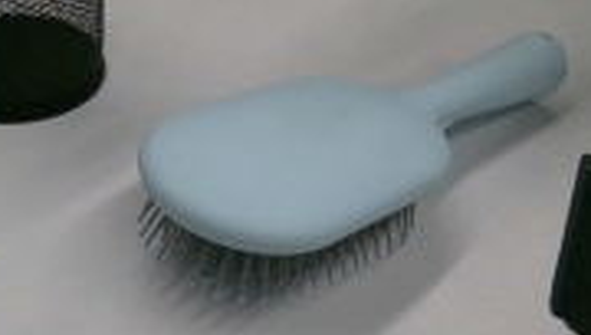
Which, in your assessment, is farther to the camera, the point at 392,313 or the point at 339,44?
the point at 339,44

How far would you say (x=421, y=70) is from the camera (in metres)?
0.369

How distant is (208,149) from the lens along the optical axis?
0.221 metres

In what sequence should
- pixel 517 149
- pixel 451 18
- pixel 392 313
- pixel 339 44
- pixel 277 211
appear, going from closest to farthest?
1. pixel 277 211
2. pixel 392 313
3. pixel 517 149
4. pixel 339 44
5. pixel 451 18

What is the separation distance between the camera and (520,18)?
43.4 cm

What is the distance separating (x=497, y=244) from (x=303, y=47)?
0.479ft

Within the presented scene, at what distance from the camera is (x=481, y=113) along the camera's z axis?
31.2cm

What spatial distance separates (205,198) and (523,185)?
0.520 feet

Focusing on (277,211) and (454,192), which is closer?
(277,211)

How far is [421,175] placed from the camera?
24.3 centimetres

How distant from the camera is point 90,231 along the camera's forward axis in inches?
9.51

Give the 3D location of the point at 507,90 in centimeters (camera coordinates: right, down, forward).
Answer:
(8.7, -3.2, 32.0)

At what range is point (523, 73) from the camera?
327 millimetres

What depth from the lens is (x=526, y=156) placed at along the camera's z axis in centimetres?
32.6

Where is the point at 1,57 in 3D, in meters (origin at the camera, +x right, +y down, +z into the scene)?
(-0.114, -0.043, 0.262)

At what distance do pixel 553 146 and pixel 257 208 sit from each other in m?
0.181

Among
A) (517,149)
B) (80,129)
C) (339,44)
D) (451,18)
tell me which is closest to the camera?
(80,129)

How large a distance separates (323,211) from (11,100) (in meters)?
0.143

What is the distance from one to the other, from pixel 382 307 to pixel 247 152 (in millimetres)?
68

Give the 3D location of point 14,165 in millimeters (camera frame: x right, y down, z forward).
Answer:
(-108, -1, 262)

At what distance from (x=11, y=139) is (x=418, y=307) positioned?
166 mm

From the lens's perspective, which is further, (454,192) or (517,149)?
(517,149)

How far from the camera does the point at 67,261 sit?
230 mm
